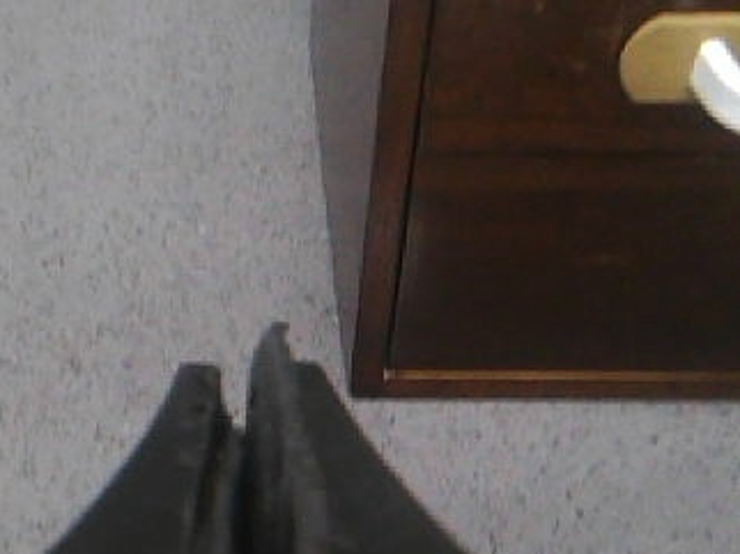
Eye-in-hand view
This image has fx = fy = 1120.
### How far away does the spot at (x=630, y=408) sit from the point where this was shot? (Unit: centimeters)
Maybe 43.6 centimeters.

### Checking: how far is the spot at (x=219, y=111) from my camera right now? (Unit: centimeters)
Close to 56.4 centimeters.

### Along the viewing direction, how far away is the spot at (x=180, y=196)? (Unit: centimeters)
Depth: 51.0 centimeters.

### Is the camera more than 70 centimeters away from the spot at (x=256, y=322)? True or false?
False

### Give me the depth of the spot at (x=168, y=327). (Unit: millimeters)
I'd estimate 448 millimeters.

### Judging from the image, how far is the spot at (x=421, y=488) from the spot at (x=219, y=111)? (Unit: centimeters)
It comes to 24.5 centimeters.

